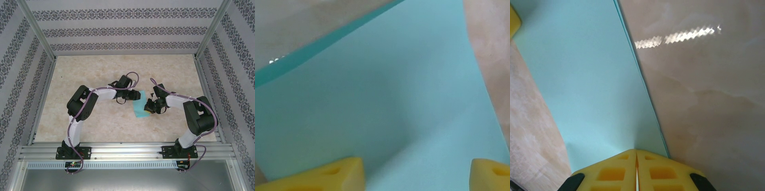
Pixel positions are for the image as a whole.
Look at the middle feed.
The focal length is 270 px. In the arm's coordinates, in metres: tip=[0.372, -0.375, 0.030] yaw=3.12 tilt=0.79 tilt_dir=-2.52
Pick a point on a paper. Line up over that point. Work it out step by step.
Paper: at (391, 97)
Going straight down, the gripper lands at: (395, 160)
Gap right in the image ≈ -0.003 m
Gap up in the image ≈ 0.025 m
Image right, in the arm's axes = (cos(yaw), sin(yaw)) = (cos(3.12), sin(3.12)) = (-1.000, 0.022)
Image up, in the arm's axes = (-sin(yaw), cos(yaw)) = (-0.022, -1.000)
Move = gap right × image right + gap up × image up = -0.003 × (-1.000, 0.022) + 0.025 × (-0.022, -1.000) = (0.002, -0.025) m
Goal = tip + move = (0.372, -0.375) + (0.002, -0.025) = (0.374, -0.400) m
Length of the move = √(0.002² + (-0.025)²) = 0.025 m
Lined up before moving (within 0.02 m)? 0.025 ≥ 0.02, so no
